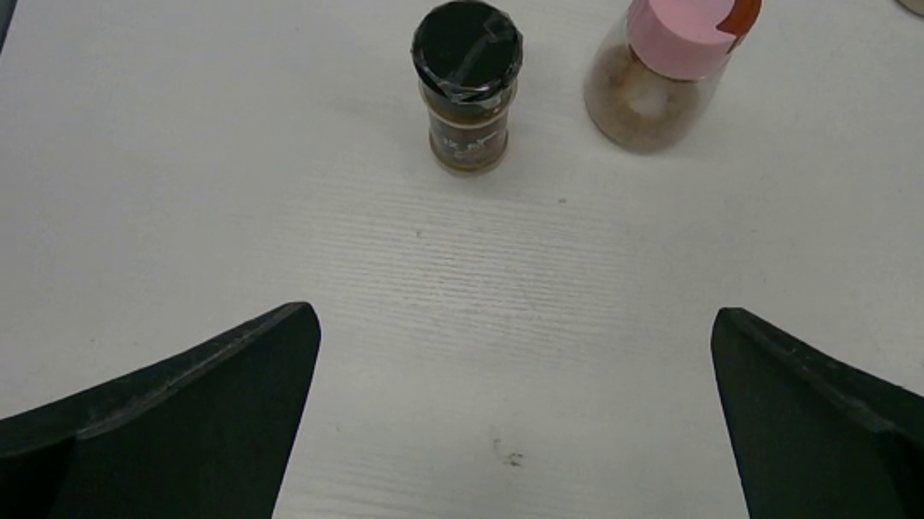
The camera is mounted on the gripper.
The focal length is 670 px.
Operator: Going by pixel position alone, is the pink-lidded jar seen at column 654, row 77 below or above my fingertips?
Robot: above
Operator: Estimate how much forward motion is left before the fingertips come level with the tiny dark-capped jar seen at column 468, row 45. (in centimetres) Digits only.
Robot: 12.8
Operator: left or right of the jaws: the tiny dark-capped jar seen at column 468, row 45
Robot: left
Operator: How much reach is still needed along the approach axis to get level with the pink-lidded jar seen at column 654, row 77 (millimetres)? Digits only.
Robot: 153
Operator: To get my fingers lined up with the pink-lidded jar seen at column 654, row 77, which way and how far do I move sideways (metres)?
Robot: 0.054 to the right
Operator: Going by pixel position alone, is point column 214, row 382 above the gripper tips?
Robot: no
